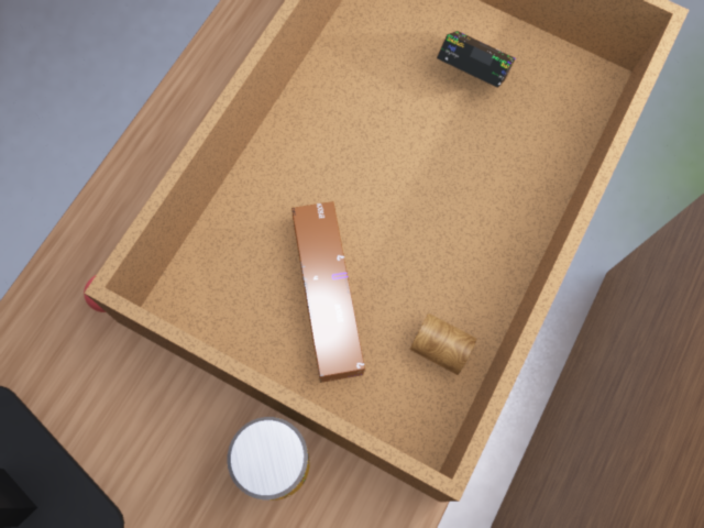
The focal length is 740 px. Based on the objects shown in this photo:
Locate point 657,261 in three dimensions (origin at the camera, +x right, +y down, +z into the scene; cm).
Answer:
(52.2, -0.5, 125.7)

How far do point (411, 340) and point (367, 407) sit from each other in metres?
0.089

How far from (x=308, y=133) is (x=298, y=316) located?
0.750 feet

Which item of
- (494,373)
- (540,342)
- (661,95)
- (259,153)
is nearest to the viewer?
(494,373)

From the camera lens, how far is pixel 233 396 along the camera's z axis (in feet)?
2.612

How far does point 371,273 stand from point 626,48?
0.426m

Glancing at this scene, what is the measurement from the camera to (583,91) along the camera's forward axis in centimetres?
92.7

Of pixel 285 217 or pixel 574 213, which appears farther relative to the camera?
pixel 285 217

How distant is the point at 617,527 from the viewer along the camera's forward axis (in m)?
0.840

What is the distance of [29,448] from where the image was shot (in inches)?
30.00

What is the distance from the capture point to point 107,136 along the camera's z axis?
1663mm

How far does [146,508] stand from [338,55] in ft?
1.894

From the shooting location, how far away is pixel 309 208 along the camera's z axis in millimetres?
821

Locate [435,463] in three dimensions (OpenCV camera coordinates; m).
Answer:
(0.088, 0.212, 0.779)

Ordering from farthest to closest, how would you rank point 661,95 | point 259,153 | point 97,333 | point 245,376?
point 661,95, point 259,153, point 97,333, point 245,376

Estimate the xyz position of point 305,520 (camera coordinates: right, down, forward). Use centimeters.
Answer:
(-4.8, 26.5, 76.0)

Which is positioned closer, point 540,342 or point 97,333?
point 97,333

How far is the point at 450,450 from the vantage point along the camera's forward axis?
777mm

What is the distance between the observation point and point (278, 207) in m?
0.863

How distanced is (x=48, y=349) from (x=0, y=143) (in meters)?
1.026

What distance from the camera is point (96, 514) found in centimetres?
74.5

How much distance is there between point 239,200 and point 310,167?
94 mm
